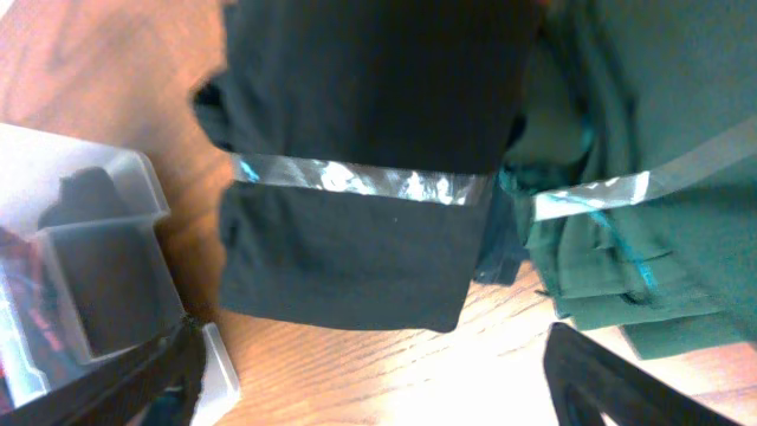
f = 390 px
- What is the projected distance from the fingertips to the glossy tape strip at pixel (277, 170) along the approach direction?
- 8.4 cm
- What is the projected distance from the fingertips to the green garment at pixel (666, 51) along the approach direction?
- 8.2 cm
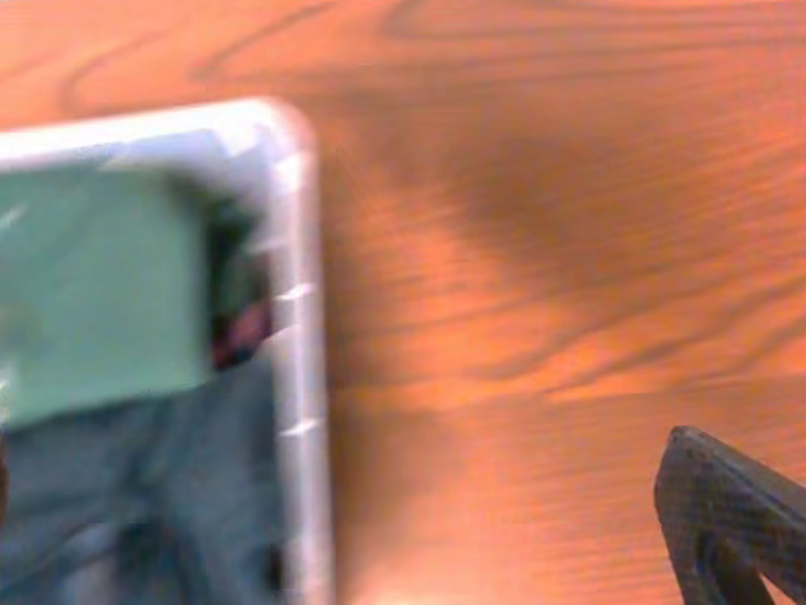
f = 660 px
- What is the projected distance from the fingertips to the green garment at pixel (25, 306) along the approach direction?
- 16.0 cm
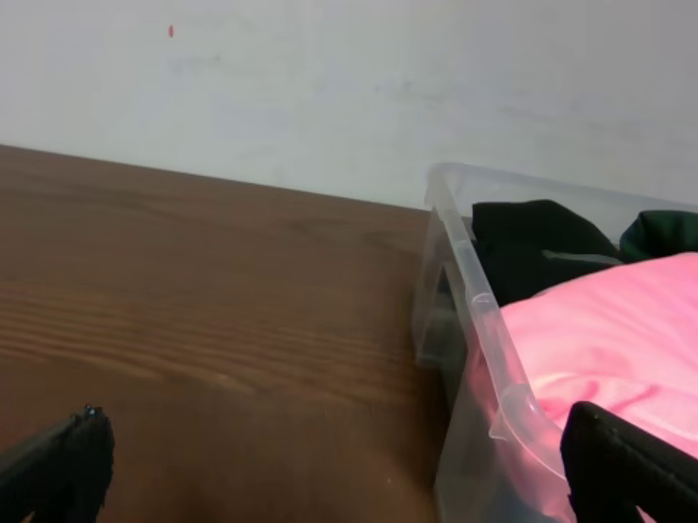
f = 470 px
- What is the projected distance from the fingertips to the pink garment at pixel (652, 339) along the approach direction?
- 11.2 cm
